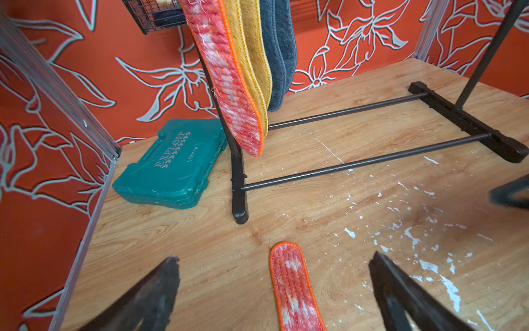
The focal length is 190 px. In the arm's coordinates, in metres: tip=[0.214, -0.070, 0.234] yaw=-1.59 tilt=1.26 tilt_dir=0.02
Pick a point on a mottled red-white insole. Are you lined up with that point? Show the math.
Mottled red-white insole: pixel (300, 317)
Where the gripper would land, going straight down: (288, 323)
Offset right in the picture: about 0.016 m
Offset up in the picture: about 0.005 m
Picture right, in the arm's axes = (cos(yaw), sin(yaw)) = (cos(-1.59), sin(-1.59)) = (-0.019, -1.000)
Picture up, in the arm's axes = (-sin(yaw), cos(yaw)) = (1.000, -0.019)
Move = offset right * picture right + offset up * picture up = 0.016 * (-0.019, -1.000) + 0.005 * (1.000, -0.019) = (0.005, -0.016) m
Target = tip + move = (0.214, -0.070) + (0.005, -0.016) = (0.219, -0.086) m
Distance to move = sqrt(0.005^2 + (-0.016)^2) = 0.017 m
Lined up (within 0.02 m)? 0.017 < 0.02, so yes
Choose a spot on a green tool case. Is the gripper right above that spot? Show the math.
Green tool case: pixel (166, 179)
Where the gripper would land, going straight down: (288, 323)
Offset right in the picture: about -0.232 m
Offset up in the picture: about 0.214 m
Picture right, in the arm's axes = (cos(yaw), sin(yaw)) = (cos(-1.59), sin(-1.59)) = (-0.019, -1.000)
Picture up, in the arm's axes = (-sin(yaw), cos(yaw)) = (1.000, -0.019)
Move = offset right * picture right + offset up * picture up = -0.232 * (-0.019, -1.000) + 0.214 * (1.000, -0.019) = (0.218, 0.228) m
Target = tip + move = (0.214, -0.070) + (0.218, 0.228) = (0.432, 0.158) m
Distance to move = sqrt(0.218^2 + 0.228^2) = 0.315 m
Lined up (within 0.02 m)? 0.315 >= 0.02, so no
